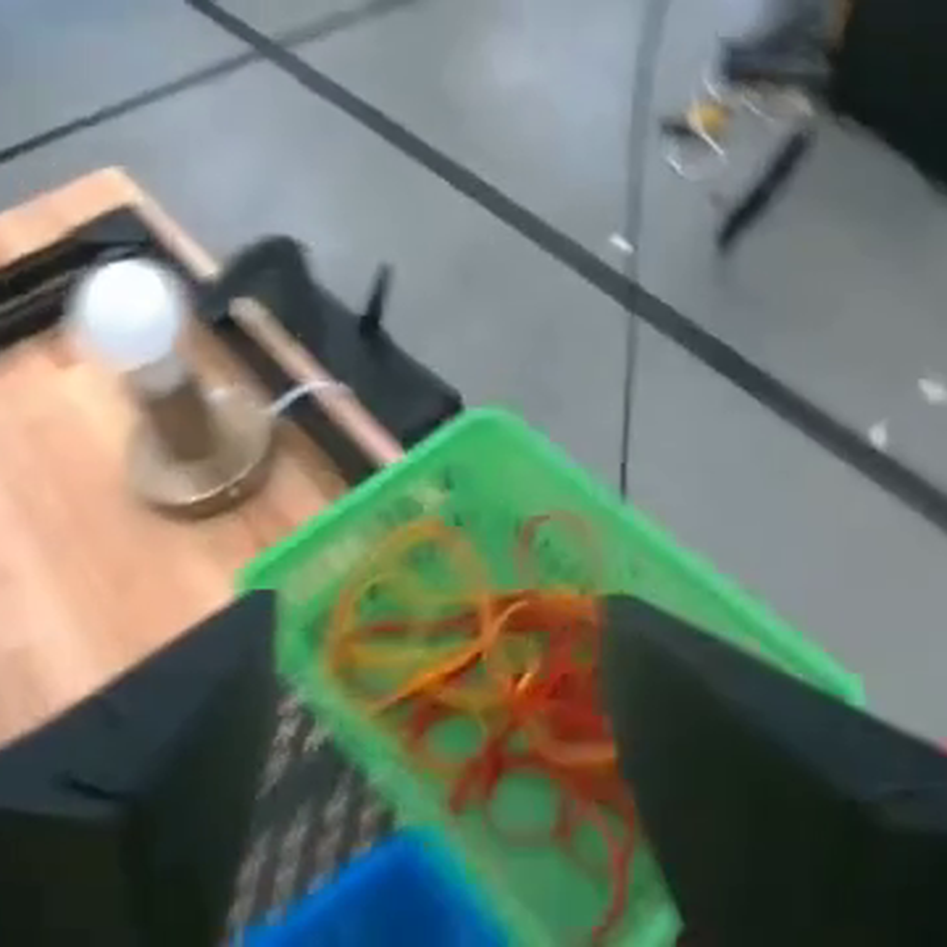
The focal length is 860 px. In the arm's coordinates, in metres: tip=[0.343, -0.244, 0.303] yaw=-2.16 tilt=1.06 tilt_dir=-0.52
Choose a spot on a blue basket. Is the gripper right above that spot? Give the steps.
Blue basket: at (395, 898)
Going straight down, the gripper lands at: (483, 889)
Gap right in the image: about -0.022 m
Gap up in the image: about 0.000 m
Image right, in the arm's axes = (cos(yaw), sin(yaw)) = (cos(-2.16), sin(-2.16)) = (-0.556, -0.831)
Image up, in the arm's axes = (-sin(yaw), cos(yaw)) = (0.831, -0.556)
Move = gap right * image right + gap up * image up = -0.022 * (-0.556, -0.831) + 0.000 * (0.831, -0.556) = (0.012, 0.018) m
Target = tip + move = (0.343, -0.244) + (0.012, 0.018) = (0.355, -0.226) m
Distance to move = sqrt(0.012^2 + 0.018^2) = 0.022 m
Lined up (within 0.02 m)? 0.022 >= 0.02, so no
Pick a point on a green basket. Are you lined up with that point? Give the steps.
Green basket: at (482, 474)
Going straight down, the gripper lands at: (483, 889)
Gap right in the image: about 0.010 m
Gap up in the image: about 0.144 m
Image right, in the arm's axes = (cos(yaw), sin(yaw)) = (cos(-2.16), sin(-2.16)) = (-0.556, -0.831)
Image up, in the arm's axes = (-sin(yaw), cos(yaw)) = (0.831, -0.556)
Move = gap right * image right + gap up * image up = 0.010 * (-0.556, -0.831) + 0.144 * (0.831, -0.556) = (0.114, -0.088) m
Target = tip + move = (0.343, -0.244) + (0.114, -0.088) = (0.457, -0.332) m
Distance to move = sqrt(0.114^2 + (-0.088)^2) = 0.144 m
Lined up (within 0.02 m)? 0.144 >= 0.02, so no
